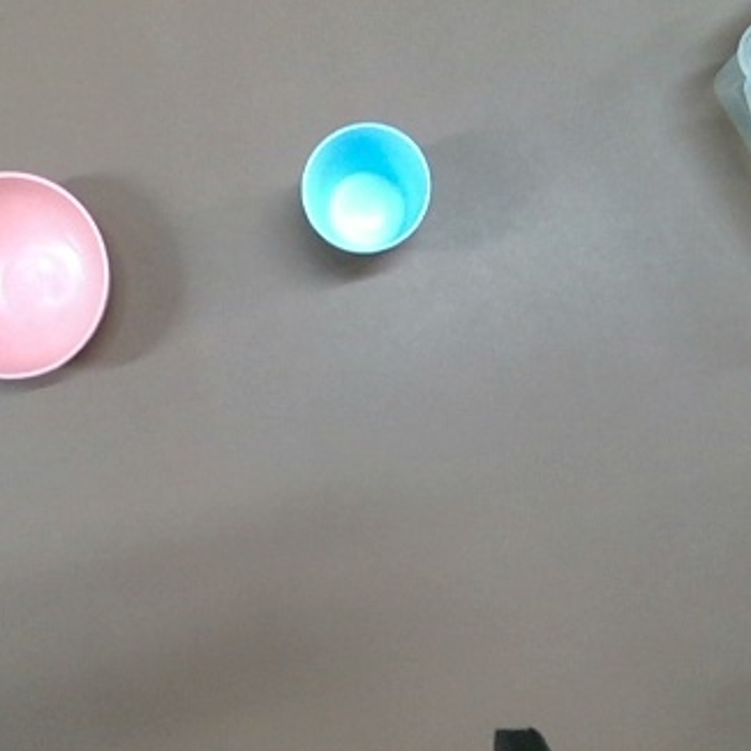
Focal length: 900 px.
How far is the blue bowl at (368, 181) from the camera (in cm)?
58.8
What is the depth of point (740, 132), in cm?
58.7
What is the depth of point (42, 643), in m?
0.652
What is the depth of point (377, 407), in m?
0.619
